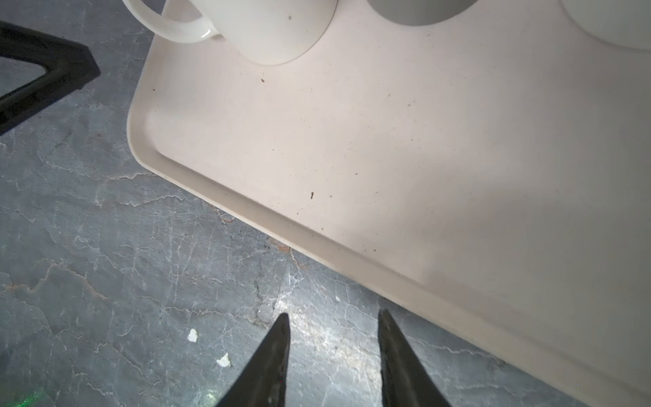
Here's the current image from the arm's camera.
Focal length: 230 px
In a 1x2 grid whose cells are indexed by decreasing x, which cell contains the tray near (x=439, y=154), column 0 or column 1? column 0
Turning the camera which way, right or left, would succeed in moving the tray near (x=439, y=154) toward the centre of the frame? right
